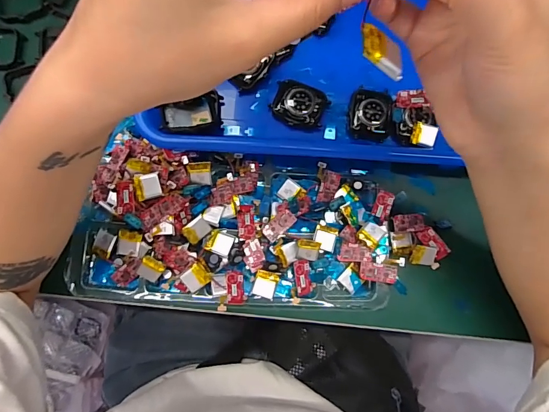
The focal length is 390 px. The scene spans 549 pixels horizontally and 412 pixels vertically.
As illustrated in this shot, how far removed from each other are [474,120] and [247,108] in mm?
197

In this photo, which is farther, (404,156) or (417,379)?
(417,379)

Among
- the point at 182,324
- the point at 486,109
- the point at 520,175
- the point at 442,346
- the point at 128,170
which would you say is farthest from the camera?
the point at 442,346

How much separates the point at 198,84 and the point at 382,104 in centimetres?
22.1

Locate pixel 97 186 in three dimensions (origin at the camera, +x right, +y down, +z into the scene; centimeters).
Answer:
(-14.3, -1.6, 31.5)

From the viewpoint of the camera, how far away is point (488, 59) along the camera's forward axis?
16.0cm

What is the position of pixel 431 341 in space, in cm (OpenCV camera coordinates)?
(27.2, 23.4, 67.4)

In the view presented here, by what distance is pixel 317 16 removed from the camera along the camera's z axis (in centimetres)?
14.7

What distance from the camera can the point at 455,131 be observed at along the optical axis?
0.671 feet

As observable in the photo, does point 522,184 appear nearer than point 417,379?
Yes

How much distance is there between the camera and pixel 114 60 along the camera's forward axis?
137 millimetres

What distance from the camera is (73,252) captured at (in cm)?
31.7

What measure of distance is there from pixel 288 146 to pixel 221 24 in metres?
0.203

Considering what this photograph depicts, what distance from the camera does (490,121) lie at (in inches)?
7.31

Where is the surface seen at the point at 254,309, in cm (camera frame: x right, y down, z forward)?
(-1.6, 8.7, 32.7)

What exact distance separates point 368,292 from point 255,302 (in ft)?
0.311

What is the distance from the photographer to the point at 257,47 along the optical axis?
0.144 m

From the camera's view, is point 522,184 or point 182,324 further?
point 182,324

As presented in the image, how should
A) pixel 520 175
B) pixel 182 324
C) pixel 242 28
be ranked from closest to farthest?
1. pixel 242 28
2. pixel 520 175
3. pixel 182 324

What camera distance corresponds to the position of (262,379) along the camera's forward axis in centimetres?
42.2

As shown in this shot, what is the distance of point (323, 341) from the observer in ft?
1.469

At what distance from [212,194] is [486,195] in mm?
197

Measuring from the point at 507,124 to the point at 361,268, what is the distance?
173mm
